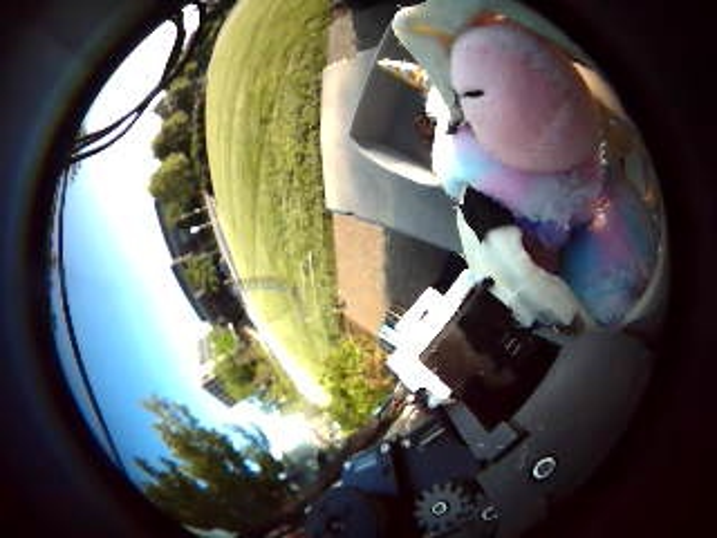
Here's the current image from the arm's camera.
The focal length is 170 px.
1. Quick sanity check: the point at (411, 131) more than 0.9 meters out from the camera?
no
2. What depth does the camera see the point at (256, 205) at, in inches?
113.6 inches
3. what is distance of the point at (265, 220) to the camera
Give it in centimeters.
283.0 centimeters
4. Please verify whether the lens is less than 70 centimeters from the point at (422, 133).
yes
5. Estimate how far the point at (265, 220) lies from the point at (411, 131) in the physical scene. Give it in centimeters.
311.1 centimeters
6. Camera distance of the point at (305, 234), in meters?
1.986 meters
